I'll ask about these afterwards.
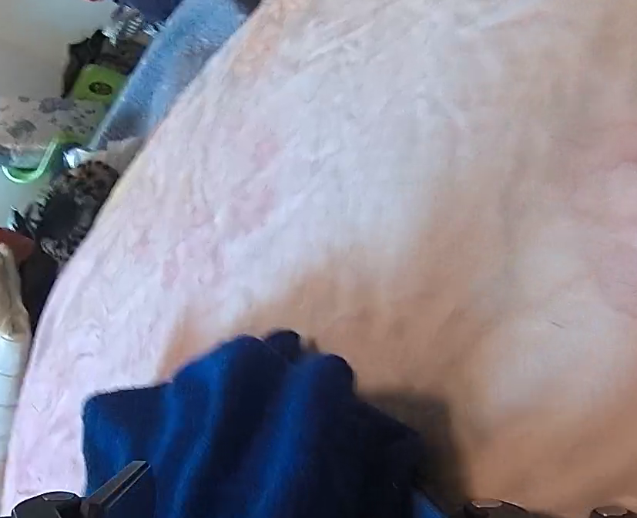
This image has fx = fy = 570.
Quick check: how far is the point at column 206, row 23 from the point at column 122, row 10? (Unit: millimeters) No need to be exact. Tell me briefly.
Looks like 1098 millimeters.

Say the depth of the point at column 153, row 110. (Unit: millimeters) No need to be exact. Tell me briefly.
Looks like 803 millimeters.

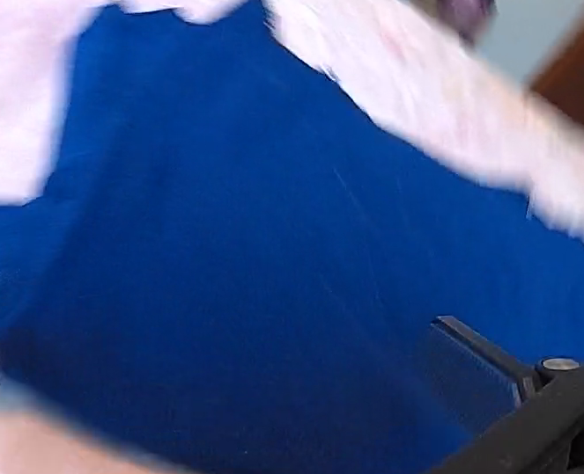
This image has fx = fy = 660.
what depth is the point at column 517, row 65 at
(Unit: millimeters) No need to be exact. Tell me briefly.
Estimated at 2357 millimeters.

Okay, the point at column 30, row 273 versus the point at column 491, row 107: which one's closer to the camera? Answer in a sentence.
Pretty sure it's the point at column 30, row 273.

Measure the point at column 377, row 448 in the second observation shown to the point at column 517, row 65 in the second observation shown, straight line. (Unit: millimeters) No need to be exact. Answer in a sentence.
The distance is about 2391 millimeters.

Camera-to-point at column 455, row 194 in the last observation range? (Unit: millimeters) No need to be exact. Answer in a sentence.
It's about 411 millimeters away.

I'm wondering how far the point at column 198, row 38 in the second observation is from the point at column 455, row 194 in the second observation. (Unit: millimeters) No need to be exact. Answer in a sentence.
My estimate is 188 millimeters.

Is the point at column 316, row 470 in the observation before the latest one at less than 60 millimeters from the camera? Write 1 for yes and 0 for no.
0

